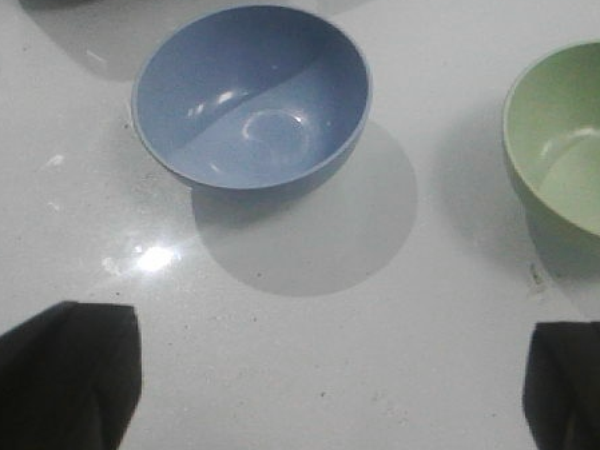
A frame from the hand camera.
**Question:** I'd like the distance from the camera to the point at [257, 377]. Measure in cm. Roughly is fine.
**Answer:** 35 cm

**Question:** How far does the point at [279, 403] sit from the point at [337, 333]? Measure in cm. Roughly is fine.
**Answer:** 5 cm

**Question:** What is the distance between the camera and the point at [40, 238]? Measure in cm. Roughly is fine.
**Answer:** 40 cm

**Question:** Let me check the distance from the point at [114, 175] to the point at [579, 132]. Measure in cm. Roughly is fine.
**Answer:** 29 cm

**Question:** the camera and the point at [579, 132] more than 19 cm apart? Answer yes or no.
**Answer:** yes

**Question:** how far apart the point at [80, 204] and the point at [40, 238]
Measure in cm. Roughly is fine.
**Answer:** 3 cm

